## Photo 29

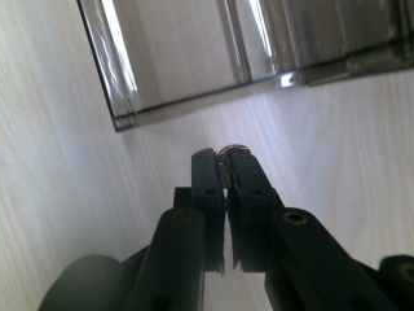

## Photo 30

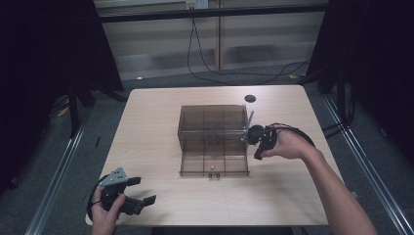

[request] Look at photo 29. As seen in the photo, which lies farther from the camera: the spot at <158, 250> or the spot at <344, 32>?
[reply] the spot at <344, 32>
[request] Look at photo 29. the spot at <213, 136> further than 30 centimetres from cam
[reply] no
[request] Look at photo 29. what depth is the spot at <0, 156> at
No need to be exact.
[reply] approximately 16 centimetres
